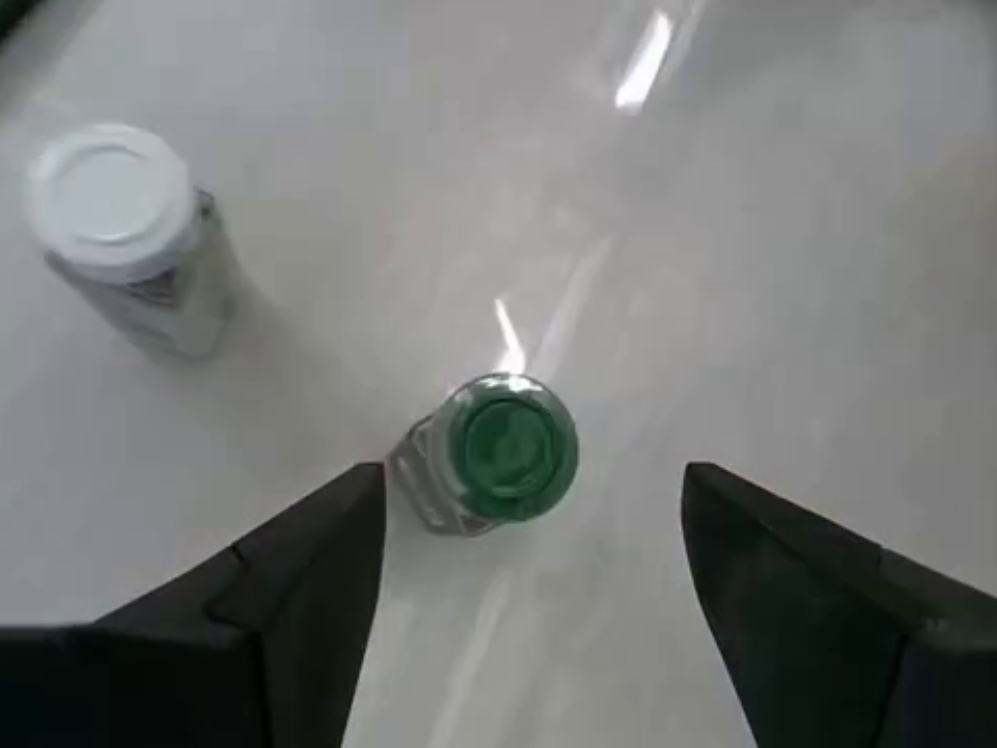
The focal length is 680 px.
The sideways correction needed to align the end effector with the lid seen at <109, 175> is eleven centimetres left.
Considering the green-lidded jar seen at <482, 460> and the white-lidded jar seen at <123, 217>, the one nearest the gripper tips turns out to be the green-lidded jar.
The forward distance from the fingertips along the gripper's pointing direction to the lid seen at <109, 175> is ten centimetres.
